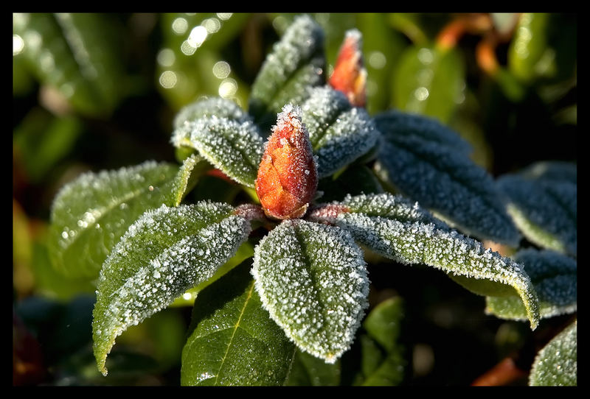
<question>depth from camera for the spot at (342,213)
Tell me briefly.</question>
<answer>24.2 cm, roughly.</answer>
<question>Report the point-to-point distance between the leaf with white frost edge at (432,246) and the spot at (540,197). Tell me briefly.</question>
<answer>~11.5 cm</answer>
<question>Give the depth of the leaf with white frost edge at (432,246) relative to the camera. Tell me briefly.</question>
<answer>Close to 22.5 cm.</answer>
